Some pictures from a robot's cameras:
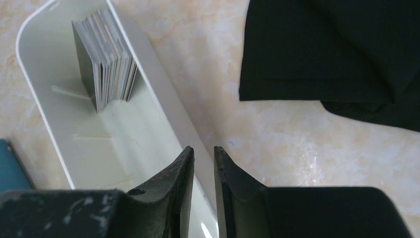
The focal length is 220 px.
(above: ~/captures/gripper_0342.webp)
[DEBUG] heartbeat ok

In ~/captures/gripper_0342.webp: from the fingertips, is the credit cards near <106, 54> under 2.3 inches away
no

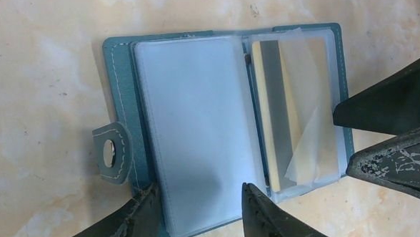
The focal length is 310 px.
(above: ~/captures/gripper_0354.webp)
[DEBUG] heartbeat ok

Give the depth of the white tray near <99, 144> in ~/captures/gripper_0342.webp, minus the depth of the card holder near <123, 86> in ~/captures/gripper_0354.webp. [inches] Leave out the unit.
3.4

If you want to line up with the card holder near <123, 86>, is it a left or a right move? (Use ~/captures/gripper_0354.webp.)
left

